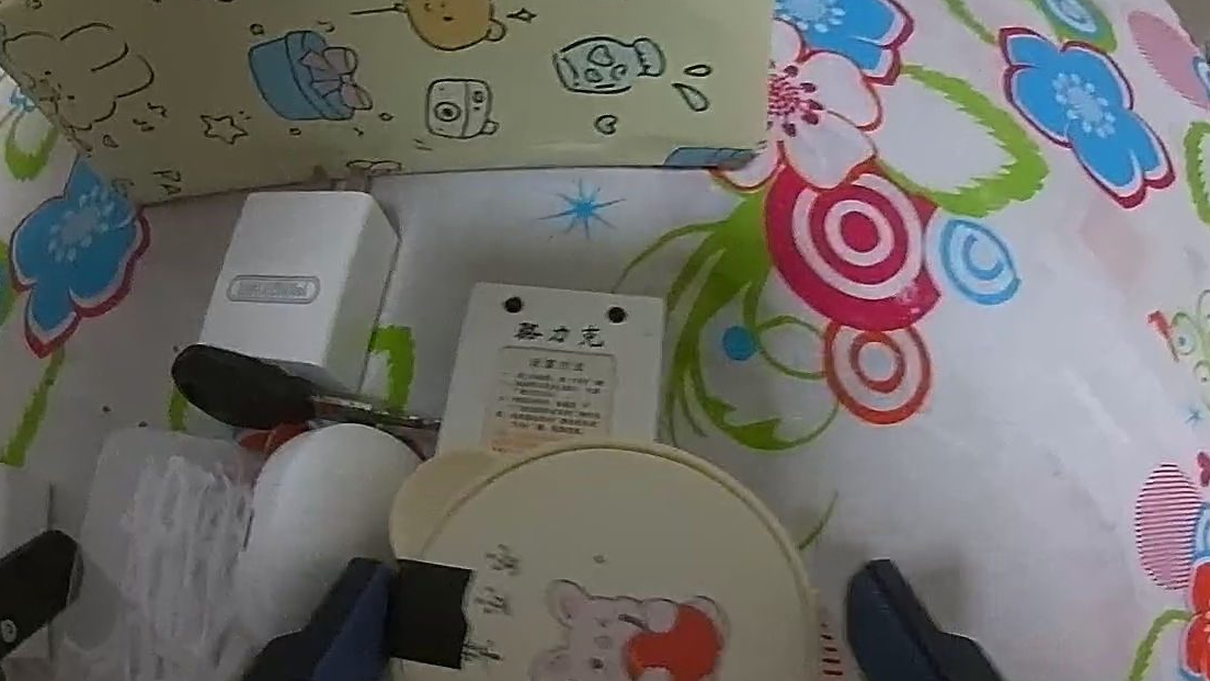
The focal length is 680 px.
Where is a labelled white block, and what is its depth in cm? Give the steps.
Pixel: (561, 362)
Endpoints: (453, 368), (661, 379)
Span in pixels = sqrt((661 - 453)^2 + (379 - 368)^2) = 208 px
Real span ≈ 4.4 cm
Depth = focal length * real span / span in pixels = 680 * 4.4 / 208 = 14.4 cm
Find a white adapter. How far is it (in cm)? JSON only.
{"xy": [303, 287], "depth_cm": 14.4}
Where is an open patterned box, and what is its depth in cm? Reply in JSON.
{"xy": [407, 56], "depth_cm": 13.0}
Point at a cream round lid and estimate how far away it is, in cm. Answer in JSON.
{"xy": [615, 647], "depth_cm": 10.5}
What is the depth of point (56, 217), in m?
0.184
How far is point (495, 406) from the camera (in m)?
0.136
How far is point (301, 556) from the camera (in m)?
0.111
